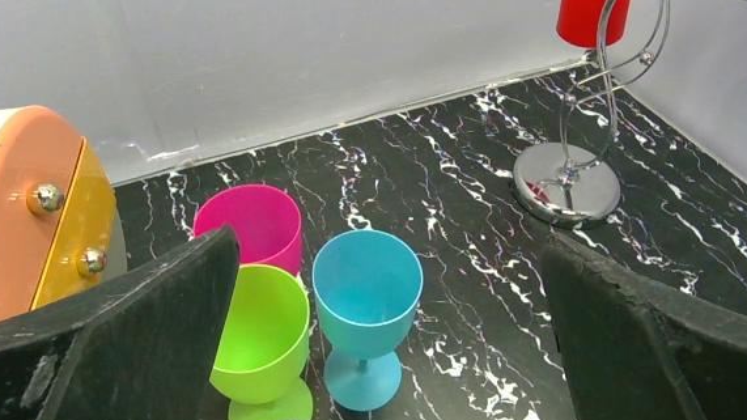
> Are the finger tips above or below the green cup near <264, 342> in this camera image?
Above.
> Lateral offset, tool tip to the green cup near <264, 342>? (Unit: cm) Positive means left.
9.8
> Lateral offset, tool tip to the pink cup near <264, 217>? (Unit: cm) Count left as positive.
11.2
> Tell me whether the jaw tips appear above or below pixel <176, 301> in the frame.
Above.
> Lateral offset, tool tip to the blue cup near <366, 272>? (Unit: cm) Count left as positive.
2.1
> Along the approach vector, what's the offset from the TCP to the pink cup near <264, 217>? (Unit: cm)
18.1
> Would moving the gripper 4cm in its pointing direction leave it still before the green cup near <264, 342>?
Yes.
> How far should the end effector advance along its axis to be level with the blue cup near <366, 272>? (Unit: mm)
135
